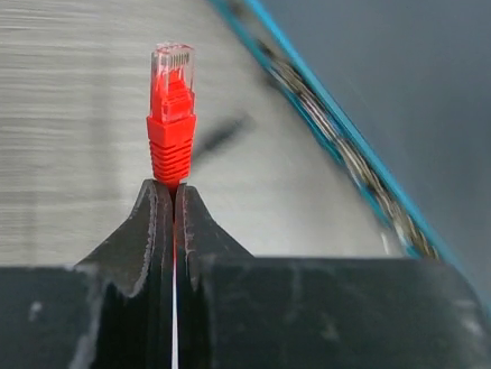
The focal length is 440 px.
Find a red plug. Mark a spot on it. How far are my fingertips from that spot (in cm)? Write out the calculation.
Where the fingertips would meet: pixel (172, 194), depth ≈ 14.9 cm
Red plug: pixel (173, 120), depth ≈ 13.1 cm
Forward = object depth − fingertip depth = 13.1 − 14.9 = -1.8 cm
Right of the fingertips ≈ 0.1 cm
Down from the fingertips ≈ -2.4 cm
Straight-line distance = √(forward² + right² + down²) = √((-1.8)² + 0.1² + (-2.4)²) = 3.0 cm
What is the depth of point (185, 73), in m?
0.13
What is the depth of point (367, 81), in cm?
28.8
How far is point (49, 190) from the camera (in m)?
0.27
